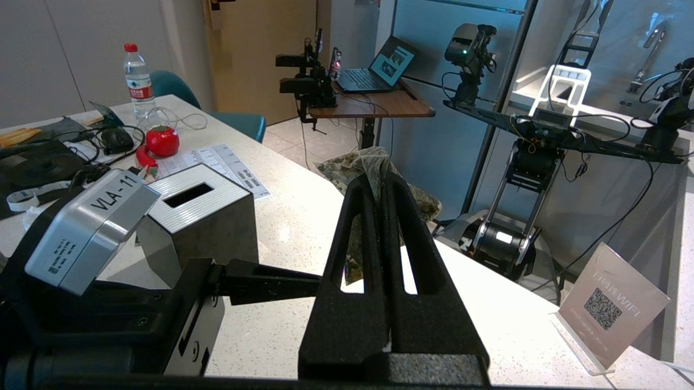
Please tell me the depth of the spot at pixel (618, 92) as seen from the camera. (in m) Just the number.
1.54
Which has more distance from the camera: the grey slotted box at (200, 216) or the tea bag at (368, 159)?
grey slotted box
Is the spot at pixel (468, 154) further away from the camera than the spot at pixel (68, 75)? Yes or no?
no
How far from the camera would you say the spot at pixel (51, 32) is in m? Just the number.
1.75
